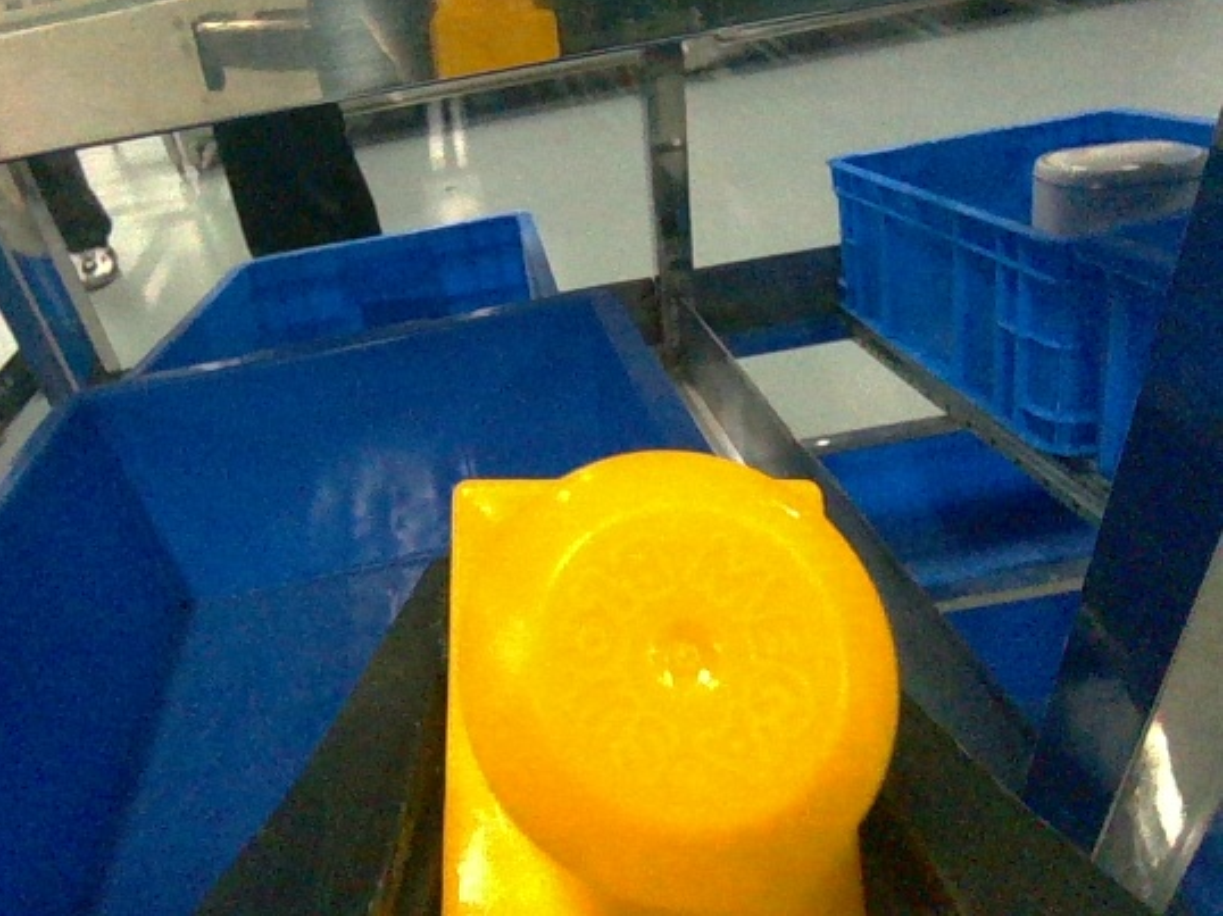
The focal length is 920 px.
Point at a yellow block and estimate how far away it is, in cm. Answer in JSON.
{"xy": [674, 678], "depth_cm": 6.0}
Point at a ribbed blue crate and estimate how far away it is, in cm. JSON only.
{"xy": [330, 292], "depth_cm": 97.6}
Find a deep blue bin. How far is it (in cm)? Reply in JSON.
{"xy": [214, 667], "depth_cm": 57.7}
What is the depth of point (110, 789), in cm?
48.1
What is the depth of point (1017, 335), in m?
0.648
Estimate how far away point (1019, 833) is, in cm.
6.4
